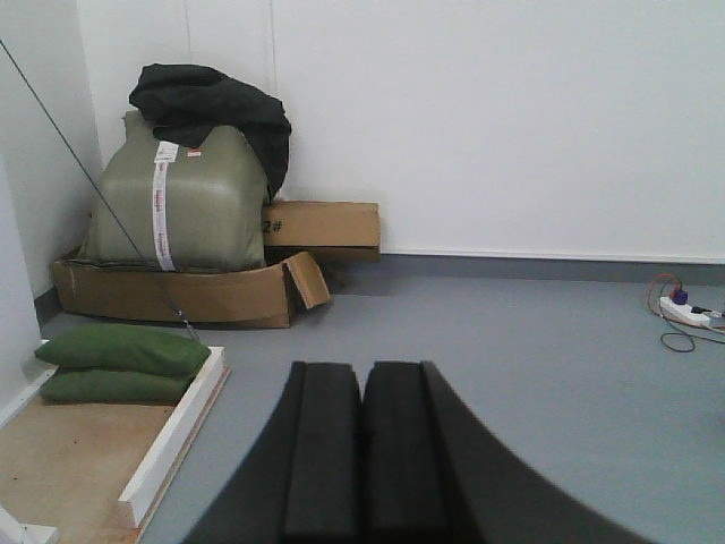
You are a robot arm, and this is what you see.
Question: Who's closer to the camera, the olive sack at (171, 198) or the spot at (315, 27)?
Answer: The olive sack at (171, 198)

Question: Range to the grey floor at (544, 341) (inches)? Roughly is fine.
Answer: 77 in

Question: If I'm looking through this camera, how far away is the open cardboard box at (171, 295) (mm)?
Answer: 1965 mm

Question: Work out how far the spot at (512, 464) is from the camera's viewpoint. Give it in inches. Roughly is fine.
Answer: 4 in

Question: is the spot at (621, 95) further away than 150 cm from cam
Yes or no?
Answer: Yes

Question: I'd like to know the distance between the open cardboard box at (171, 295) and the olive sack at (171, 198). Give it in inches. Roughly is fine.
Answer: 13 in

